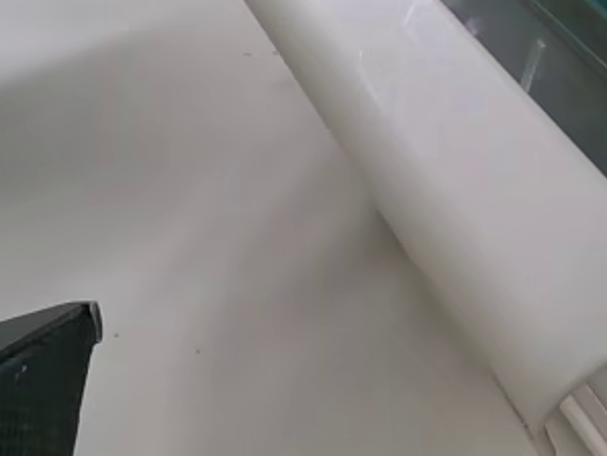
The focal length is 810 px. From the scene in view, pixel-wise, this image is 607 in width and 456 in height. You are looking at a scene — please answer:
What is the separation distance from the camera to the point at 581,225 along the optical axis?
87 millimetres

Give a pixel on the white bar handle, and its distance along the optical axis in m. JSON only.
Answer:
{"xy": [452, 228], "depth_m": 0.093}

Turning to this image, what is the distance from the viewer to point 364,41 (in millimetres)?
111

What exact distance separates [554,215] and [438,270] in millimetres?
15

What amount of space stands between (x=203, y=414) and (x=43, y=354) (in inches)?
5.86

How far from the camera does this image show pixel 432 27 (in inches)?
4.34

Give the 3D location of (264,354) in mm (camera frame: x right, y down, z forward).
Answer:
(-11, 38, 240)

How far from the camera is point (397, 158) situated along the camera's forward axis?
0.331 feet

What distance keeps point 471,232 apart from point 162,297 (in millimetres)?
176

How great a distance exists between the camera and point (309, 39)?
0.117 meters

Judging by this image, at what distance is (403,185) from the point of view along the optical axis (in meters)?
0.100

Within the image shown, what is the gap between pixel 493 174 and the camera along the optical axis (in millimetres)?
94

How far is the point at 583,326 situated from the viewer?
0.082m

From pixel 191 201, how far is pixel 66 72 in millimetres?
88

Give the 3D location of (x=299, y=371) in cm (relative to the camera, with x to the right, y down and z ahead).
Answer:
(-0.1, 4.2, 23.6)
